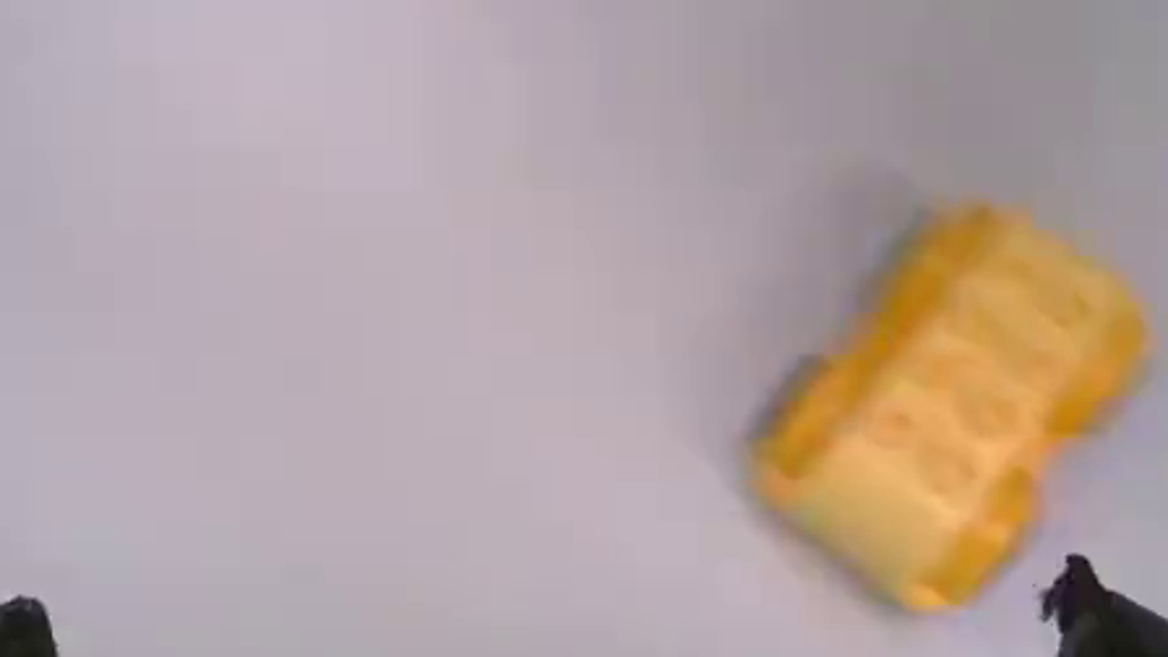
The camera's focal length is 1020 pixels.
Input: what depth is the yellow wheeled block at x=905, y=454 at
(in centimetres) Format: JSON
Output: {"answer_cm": 22.1}
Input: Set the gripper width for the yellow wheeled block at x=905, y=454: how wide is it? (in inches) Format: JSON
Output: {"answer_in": 2.0}
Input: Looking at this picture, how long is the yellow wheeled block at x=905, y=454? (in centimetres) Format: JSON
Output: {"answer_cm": 9.1}
